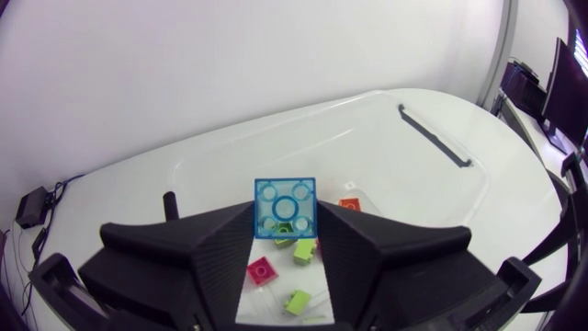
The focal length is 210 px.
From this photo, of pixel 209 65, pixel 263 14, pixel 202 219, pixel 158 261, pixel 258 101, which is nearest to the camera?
pixel 158 261

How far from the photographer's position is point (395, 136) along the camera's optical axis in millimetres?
256

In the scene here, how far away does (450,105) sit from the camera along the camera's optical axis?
550 mm

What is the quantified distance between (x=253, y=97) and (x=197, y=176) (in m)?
0.34

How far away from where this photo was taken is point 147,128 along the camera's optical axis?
16.72 inches

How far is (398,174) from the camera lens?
0.37 m

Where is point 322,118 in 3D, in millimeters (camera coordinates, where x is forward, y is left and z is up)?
(222, -40, 34)

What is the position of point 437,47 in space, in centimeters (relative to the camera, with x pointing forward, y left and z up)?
(57.6, -59.2, 39.9)

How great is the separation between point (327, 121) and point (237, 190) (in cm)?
12.5

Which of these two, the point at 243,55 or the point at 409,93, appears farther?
the point at 409,93

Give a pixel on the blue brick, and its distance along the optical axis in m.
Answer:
(285, 209), 0.102 m

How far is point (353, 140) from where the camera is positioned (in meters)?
0.27

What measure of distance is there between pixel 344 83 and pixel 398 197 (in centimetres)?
35.8

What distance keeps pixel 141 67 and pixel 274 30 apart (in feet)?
0.96

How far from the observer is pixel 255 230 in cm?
10.0

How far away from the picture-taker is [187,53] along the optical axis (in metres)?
0.36

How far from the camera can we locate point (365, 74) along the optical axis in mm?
561

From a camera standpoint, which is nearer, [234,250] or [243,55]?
[234,250]
